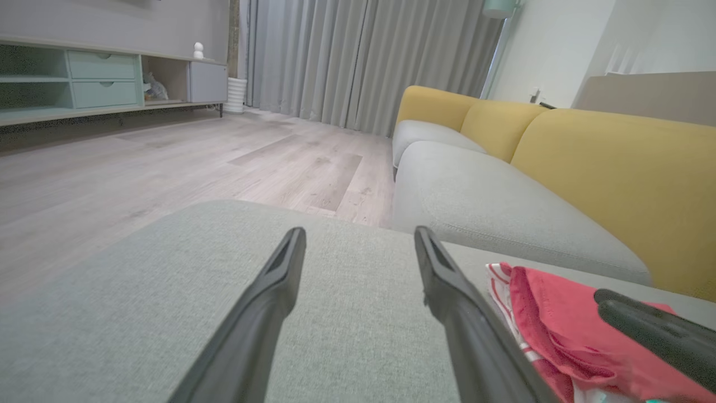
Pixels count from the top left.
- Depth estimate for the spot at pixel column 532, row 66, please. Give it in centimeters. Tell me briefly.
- Looks like 213.6cm.
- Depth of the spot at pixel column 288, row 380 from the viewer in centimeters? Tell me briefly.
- Its depth is about 18.0cm.
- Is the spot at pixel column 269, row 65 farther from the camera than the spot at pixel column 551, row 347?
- Yes
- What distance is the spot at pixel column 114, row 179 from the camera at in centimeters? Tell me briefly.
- 114.1cm or so.
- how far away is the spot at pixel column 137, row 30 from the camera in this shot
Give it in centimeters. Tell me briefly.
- Somewhere near 190.6cm.
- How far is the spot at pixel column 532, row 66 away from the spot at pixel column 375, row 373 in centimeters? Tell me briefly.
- Approximately 271.3cm.
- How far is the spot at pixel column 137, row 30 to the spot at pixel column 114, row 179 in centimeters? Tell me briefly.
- Straight line: 152.3cm.
